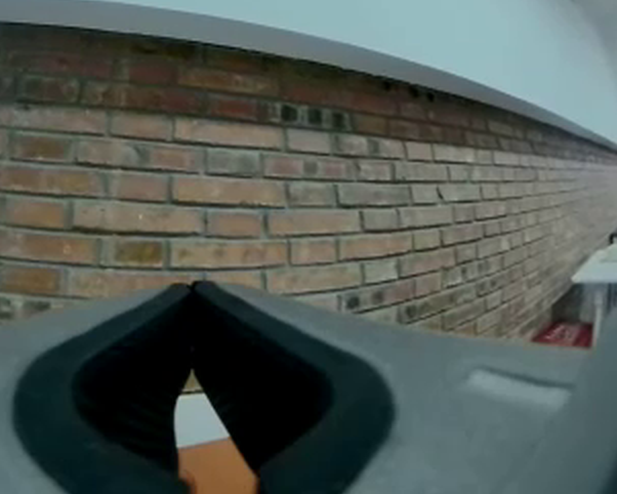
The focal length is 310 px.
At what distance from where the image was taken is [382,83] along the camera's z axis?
0.796m

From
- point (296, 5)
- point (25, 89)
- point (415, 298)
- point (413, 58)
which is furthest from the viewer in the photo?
point (415, 298)

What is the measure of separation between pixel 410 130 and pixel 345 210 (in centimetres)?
33.4

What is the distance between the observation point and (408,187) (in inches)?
33.42

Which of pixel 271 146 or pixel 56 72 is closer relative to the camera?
pixel 56 72

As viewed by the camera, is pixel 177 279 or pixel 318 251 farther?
pixel 318 251

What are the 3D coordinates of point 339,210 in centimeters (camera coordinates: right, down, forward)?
(6.9, -8.0, 72.2)

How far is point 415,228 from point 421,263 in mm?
94

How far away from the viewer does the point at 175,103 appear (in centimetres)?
50.1

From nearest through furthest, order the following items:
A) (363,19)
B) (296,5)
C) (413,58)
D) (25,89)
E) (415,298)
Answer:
1. (25,89)
2. (296,5)
3. (363,19)
4. (413,58)
5. (415,298)

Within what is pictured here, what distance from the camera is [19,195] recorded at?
36.7 cm

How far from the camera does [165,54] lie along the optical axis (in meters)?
0.475

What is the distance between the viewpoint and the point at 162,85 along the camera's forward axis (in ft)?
1.582

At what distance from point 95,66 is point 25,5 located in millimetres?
176

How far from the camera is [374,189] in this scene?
2.555ft

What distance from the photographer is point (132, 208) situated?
480 mm

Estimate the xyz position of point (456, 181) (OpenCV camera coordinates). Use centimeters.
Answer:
(45.8, -17.4, 97.4)

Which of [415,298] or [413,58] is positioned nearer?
[413,58]

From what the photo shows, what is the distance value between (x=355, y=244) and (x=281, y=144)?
0.934ft

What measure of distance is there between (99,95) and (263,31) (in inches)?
13.06

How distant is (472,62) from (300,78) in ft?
1.802

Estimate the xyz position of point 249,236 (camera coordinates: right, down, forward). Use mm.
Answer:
(-112, -17, 607)

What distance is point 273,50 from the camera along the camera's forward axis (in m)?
0.532
